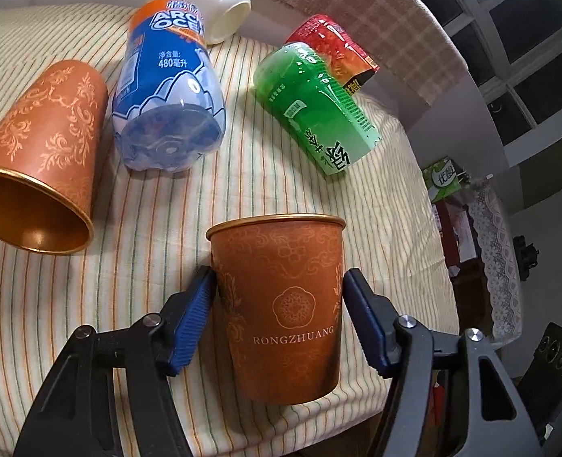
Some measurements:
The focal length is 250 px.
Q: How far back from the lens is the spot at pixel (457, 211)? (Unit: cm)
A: 71.6cm.
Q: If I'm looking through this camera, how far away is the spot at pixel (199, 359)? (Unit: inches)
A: 4.7in.
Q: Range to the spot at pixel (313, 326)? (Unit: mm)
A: 96mm.
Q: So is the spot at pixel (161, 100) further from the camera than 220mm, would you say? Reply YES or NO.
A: NO.
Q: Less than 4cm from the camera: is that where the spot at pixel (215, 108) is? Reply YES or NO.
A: NO.
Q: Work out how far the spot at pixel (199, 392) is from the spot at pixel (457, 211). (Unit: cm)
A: 91.1cm.
